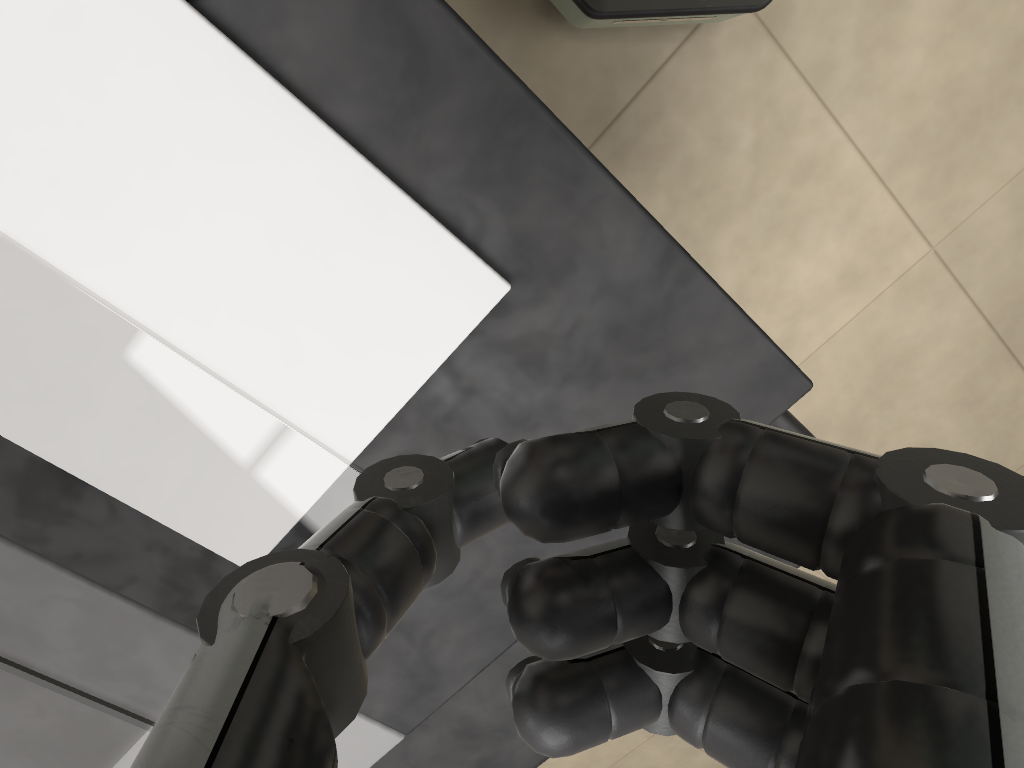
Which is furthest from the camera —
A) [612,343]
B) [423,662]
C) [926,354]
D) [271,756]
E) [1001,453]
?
[1001,453]

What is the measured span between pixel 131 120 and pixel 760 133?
3.233ft

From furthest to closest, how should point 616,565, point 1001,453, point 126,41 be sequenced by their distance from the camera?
point 1001,453
point 126,41
point 616,565

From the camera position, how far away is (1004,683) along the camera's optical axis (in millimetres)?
45

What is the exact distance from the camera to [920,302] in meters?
1.138

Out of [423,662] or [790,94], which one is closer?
[423,662]

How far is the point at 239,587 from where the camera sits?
0.087m

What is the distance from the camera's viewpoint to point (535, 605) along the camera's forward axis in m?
0.090

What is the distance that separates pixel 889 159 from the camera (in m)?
1.021

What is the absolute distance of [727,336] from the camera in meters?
0.316

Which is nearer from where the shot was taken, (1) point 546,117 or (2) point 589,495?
(2) point 589,495

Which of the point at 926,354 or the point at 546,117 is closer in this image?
the point at 546,117

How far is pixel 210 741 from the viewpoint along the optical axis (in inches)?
2.56

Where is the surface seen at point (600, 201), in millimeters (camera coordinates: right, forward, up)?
(42, 282, 87)

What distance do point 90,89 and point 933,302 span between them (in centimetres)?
133.2

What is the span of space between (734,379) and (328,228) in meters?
0.225

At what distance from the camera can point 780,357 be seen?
32.4 cm

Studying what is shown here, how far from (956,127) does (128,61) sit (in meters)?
1.229

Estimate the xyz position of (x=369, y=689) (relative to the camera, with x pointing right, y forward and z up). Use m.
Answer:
(-0.098, 0.407, -0.210)

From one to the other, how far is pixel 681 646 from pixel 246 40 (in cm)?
27.2

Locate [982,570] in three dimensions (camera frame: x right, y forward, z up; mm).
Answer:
(45, 56, -18)

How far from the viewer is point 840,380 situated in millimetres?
1197

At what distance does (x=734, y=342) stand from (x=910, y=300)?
41.31 inches
